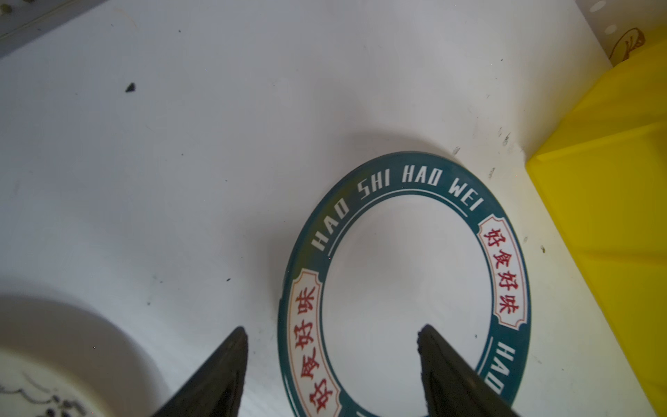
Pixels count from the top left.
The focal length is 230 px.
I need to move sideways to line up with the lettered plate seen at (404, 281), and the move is five centimetres right.
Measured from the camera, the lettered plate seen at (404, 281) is fifteen centimetres away.
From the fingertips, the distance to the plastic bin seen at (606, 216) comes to twenty-three centimetres.
